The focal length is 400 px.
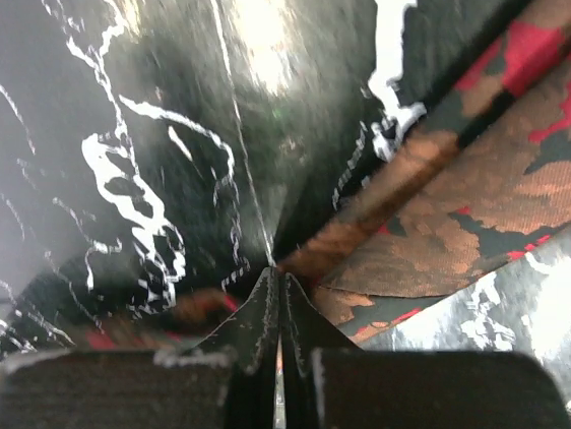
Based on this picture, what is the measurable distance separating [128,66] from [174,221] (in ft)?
0.193

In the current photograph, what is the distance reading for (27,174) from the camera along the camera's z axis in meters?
0.157

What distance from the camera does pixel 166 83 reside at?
0.116 m

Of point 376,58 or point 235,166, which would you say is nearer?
point 376,58

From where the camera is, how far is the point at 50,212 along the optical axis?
0.557 ft

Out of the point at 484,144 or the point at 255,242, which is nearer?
the point at 484,144

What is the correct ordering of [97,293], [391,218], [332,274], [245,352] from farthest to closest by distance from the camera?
1. [97,293]
2. [332,274]
3. [391,218]
4. [245,352]

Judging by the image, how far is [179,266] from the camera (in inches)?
6.73

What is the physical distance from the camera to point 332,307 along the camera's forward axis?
143 millimetres

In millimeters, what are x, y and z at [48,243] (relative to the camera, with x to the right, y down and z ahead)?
(-112, 14, 185)

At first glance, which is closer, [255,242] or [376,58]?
[376,58]

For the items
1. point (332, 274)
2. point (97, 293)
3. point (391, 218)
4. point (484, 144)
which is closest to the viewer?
point (484, 144)

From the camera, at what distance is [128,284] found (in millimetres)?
191

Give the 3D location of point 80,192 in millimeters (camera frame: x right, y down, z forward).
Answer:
(-80, -9, 156)

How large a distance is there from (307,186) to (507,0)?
0.224 ft

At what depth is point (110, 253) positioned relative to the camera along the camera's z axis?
0.584 ft

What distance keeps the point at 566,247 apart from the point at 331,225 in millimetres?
70

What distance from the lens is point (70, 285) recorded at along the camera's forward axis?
0.676 ft

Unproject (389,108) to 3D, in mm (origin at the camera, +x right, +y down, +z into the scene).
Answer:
(27, -27, 103)

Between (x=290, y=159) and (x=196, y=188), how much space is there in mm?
37

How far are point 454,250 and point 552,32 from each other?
5.8 centimetres

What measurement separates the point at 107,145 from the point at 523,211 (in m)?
0.129

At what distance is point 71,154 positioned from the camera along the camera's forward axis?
0.471 ft
